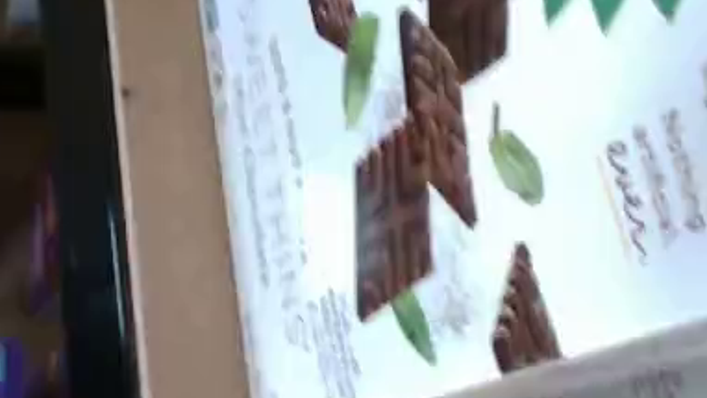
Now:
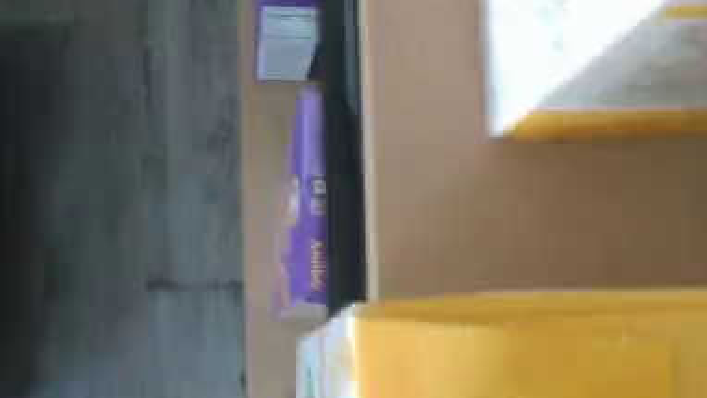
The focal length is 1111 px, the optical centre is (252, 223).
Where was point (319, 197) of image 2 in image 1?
out of view
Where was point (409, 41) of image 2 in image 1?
[188, 368]
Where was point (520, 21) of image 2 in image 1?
[300, 363]
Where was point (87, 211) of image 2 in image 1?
out of view
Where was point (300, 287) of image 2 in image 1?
out of view
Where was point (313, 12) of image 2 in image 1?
out of view
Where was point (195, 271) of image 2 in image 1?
out of view
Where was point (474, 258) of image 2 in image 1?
out of view
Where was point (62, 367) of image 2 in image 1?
out of view
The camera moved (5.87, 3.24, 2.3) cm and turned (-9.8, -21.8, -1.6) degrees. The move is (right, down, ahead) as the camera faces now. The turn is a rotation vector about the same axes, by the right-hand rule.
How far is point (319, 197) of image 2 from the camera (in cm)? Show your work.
Match in image 1: out of view, so can't triangulate
Depth by eye: about 71.7 cm
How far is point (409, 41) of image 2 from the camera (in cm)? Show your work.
Match in image 1: (188, 368)
Lens distortion: small
Corrected for the turn = (188, 368) rotated by (9.8, 21.8, 1.6) degrees = (622, 182)
Disparity in x = 622 - 409 = 213 px
Pixels from centre = 622 - 252 = 370 px
Depth = (focal length * move right - pixels from centre * move ahead) / disparity = (1111 * 5.87 - 370 * 2.3) / 213 = (6521.57 - 851) / 213 = 5670.57 / 213 = 26.6 cm
